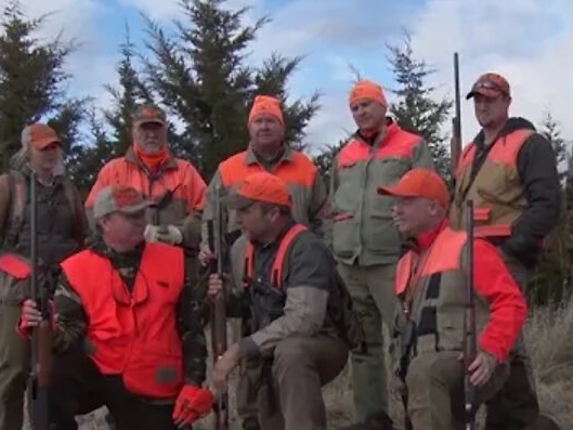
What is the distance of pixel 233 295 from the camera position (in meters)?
5.79

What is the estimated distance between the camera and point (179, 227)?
6479 mm

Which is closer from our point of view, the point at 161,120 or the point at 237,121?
the point at 161,120

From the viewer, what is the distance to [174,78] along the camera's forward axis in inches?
309

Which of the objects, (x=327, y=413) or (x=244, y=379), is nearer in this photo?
(x=244, y=379)

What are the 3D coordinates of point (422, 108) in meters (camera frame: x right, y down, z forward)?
(1.14, -0.89, 8.17)

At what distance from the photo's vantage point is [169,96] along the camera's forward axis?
25.9ft

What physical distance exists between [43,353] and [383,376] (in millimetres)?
2309

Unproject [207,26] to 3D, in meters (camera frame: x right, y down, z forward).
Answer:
(-0.59, -1.42, 7.56)

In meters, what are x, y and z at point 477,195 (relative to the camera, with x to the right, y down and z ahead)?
(1.14, -0.12, 5.80)

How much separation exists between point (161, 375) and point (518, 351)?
2105 mm

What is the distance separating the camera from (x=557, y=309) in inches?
354

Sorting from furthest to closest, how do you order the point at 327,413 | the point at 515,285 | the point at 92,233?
the point at 327,413 → the point at 92,233 → the point at 515,285

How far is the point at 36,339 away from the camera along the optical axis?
17.2 ft

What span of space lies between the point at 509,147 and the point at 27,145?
301 centimetres

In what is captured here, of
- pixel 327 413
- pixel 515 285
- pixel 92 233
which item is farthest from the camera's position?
pixel 327 413

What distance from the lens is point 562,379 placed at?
8.03 m

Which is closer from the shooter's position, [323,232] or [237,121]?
[323,232]

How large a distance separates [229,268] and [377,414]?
1.42 m

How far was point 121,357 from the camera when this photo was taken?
5571mm

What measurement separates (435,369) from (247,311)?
1333 millimetres

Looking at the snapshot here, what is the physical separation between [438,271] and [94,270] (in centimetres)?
193

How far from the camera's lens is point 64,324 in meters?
5.51
